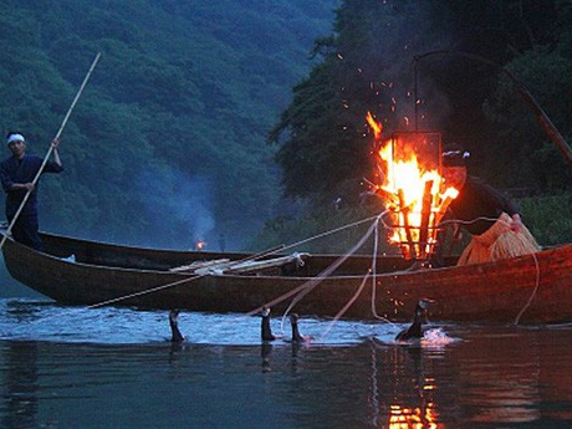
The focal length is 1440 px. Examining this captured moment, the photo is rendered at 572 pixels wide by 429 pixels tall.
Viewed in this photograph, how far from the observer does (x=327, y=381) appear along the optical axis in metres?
12.0

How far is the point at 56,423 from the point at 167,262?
47.2ft

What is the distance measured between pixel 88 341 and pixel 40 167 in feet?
20.2

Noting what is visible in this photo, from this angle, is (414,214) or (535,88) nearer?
(414,214)

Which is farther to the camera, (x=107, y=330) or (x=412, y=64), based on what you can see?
(x=412, y=64)

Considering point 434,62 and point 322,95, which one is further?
point 322,95

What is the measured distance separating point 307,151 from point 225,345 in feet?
139

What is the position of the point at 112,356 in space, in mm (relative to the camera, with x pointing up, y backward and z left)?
(-1414, -14434, 1730)

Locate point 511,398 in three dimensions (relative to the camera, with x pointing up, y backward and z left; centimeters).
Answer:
(-137, -1072, -169)

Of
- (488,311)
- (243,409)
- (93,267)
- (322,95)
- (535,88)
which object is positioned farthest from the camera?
(322,95)

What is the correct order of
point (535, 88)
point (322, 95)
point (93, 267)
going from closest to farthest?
point (93, 267) → point (535, 88) → point (322, 95)

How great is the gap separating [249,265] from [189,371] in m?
8.28

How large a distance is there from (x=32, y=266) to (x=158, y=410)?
1263 centimetres

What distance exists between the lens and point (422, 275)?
1727 cm

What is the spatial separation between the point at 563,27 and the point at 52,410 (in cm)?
4195

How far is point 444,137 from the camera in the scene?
53.3m

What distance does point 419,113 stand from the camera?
51.5 metres

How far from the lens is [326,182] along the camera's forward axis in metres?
59.5

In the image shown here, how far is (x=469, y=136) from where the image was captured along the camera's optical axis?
52714mm

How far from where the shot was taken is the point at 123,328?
17.6 metres

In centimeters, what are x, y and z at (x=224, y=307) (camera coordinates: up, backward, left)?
(-125, -1936, 82)

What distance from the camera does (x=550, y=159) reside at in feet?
143

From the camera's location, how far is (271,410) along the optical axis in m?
10.4
